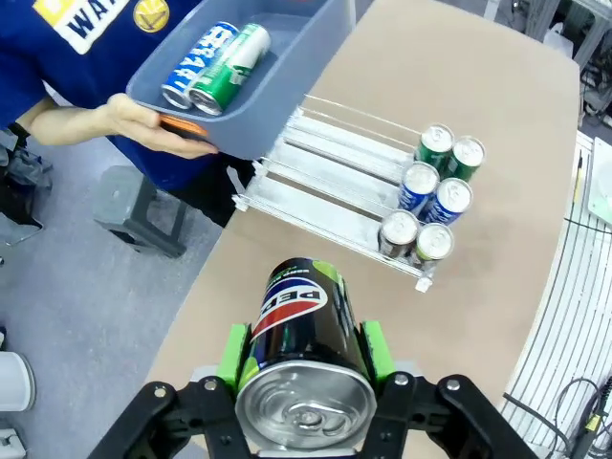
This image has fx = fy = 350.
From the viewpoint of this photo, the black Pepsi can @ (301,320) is 13.4cm away.
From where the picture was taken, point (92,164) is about 190.3cm away.
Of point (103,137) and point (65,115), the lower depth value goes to point (65,115).
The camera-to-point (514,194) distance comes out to 58.1cm.
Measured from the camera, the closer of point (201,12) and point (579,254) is point (201,12).
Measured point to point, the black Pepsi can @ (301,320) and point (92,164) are 230.1cm apart.
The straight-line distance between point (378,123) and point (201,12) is 39.9cm.
